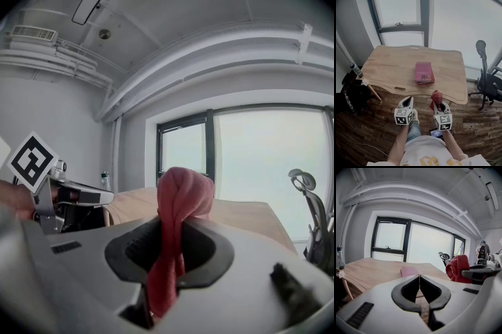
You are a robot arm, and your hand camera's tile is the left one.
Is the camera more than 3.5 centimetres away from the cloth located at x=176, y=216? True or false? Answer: True
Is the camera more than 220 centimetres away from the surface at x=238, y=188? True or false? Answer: False
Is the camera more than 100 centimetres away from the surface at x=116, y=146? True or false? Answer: True
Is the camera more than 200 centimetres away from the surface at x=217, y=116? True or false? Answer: False
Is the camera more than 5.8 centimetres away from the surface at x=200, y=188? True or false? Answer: True
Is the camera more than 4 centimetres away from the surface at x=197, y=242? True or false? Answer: True
